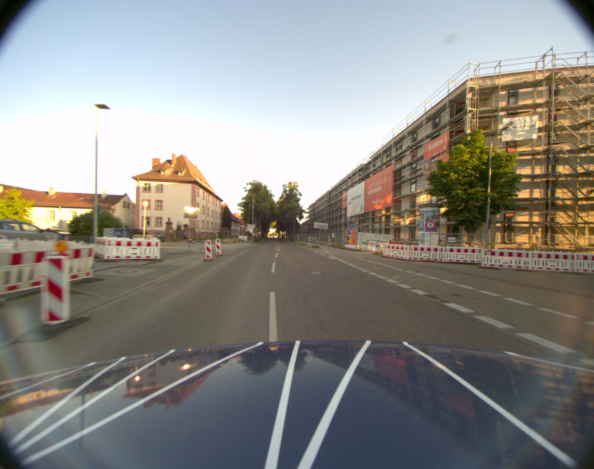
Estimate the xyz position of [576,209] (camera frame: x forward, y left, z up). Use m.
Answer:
(17.94, -23.94, 2.32)

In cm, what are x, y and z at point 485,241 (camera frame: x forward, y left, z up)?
(1346, -1207, -33)

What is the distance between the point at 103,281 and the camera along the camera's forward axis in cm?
693

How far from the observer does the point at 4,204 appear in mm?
31958

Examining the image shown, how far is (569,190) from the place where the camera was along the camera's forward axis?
1807cm

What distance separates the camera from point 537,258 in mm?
11131

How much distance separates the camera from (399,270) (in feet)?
34.7

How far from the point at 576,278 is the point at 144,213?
174ft

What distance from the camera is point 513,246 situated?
59.1 ft

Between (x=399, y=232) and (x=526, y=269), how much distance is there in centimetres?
1900

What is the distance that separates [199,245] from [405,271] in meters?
23.2

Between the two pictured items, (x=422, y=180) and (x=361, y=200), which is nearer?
(x=422, y=180)

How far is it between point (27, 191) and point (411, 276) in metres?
66.8

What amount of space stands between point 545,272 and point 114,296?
20430mm

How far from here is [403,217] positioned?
94.9 ft

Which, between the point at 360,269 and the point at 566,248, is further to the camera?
the point at 566,248

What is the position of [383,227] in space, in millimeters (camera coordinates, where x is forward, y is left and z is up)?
(32008, -13176, 1350)

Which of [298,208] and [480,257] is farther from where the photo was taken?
[298,208]

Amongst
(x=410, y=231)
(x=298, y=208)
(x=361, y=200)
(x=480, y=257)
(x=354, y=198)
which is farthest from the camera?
(x=298, y=208)

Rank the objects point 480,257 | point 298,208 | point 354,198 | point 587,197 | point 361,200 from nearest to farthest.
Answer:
point 480,257 < point 587,197 < point 361,200 < point 354,198 < point 298,208

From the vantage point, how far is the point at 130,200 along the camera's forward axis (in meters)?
43.8

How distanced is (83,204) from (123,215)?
6252 mm

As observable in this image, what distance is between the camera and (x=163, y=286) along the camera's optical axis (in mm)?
6850
